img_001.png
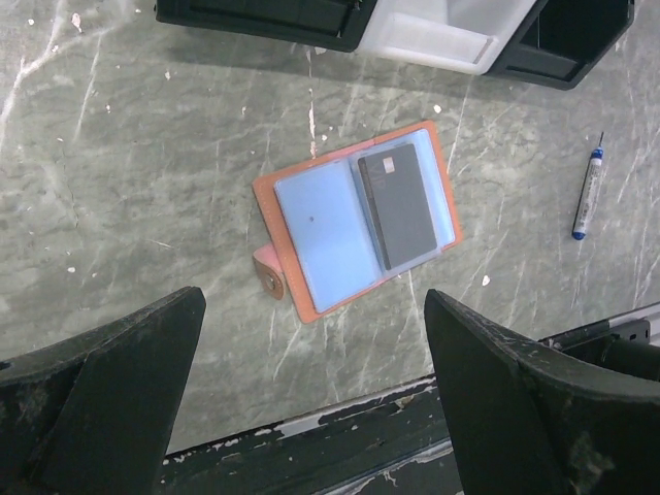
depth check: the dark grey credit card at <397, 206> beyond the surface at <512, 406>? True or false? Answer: true
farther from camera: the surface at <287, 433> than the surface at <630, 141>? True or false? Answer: false
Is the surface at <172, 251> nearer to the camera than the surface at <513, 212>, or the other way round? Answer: the surface at <172, 251>
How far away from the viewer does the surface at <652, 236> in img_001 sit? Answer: about 52.5 centimetres
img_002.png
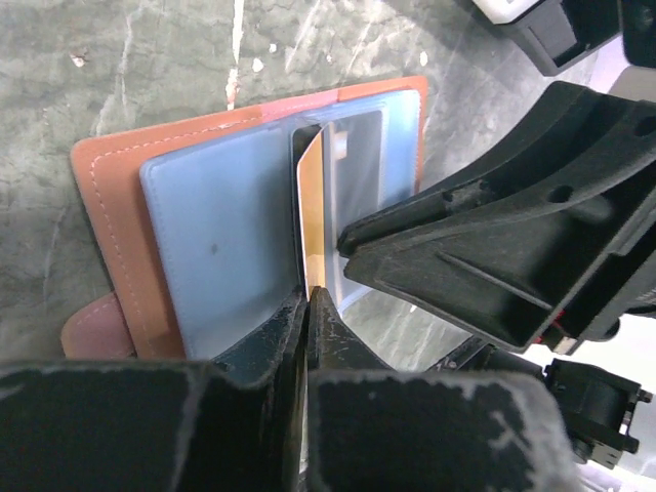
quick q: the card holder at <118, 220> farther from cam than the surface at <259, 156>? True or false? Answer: false
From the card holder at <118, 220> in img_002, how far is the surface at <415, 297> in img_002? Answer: about 11.0 centimetres
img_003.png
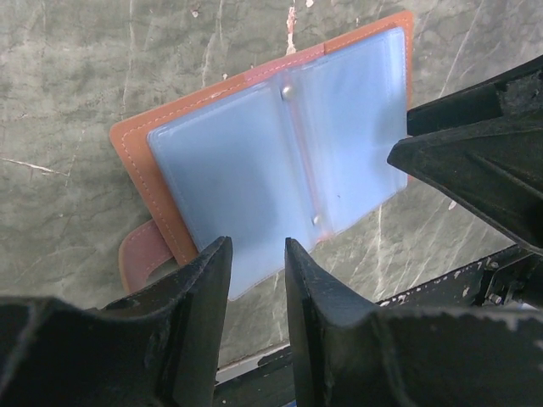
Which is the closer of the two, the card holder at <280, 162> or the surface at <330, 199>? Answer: the card holder at <280, 162>
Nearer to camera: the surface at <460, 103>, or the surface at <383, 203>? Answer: the surface at <460, 103>
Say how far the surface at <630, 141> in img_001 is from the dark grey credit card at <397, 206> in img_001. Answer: about 37.8 centimetres
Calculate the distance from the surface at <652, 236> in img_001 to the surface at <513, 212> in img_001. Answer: about 28.5 centimetres
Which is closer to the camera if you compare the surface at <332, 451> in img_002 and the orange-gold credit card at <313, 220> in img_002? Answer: the surface at <332, 451> in img_002
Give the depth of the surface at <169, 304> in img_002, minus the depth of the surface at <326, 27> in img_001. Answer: -11.7 centimetres
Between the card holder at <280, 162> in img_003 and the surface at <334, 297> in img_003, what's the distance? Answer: about 8.7 centimetres
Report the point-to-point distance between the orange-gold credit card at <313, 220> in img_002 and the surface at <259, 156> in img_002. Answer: about 2.8 centimetres
